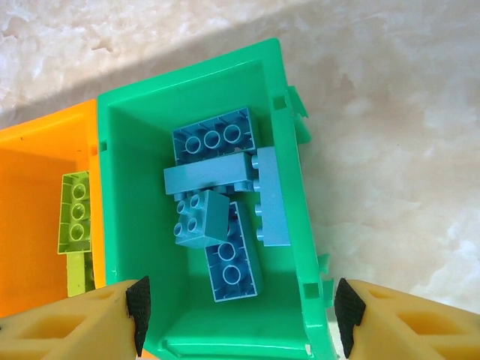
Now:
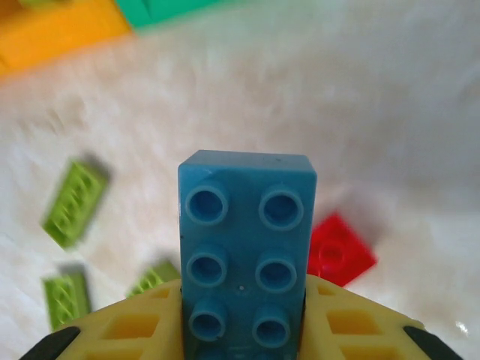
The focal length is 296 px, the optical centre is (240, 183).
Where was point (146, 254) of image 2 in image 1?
out of view
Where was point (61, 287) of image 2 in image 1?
out of view
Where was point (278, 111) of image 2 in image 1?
out of view
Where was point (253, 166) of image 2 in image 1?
moved
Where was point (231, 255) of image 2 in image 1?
moved
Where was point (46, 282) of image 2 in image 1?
out of view
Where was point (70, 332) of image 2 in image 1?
on the gripper
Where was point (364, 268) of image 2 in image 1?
out of view
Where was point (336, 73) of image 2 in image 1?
out of view
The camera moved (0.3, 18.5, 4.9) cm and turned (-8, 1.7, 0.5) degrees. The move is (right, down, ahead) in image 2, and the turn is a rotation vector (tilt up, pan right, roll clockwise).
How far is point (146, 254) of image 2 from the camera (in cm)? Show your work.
Match in image 1: out of view, so can't triangulate
Estimated depth: about 21.4 cm
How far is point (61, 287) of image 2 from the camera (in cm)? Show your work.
Match in image 1: out of view, so can't triangulate
Estimated depth: about 23.0 cm
